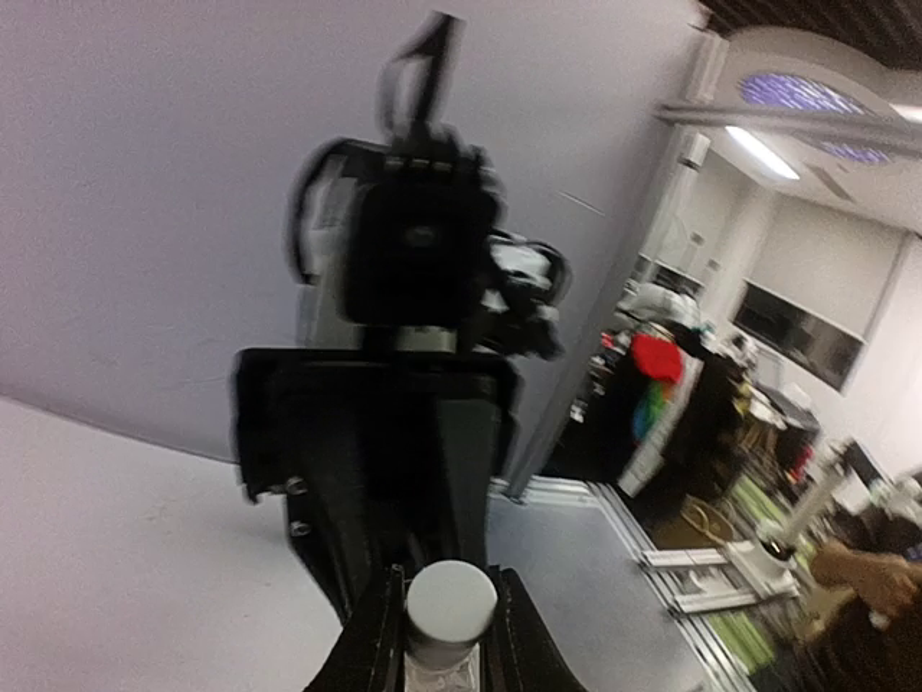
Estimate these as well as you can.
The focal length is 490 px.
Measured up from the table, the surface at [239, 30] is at 24 inches.
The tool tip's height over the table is 17 inches.
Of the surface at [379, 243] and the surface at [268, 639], the surface at [379, 243] is higher.
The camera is 20 inches above the table.
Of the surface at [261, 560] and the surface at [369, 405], the surface at [261, 560] is lower.
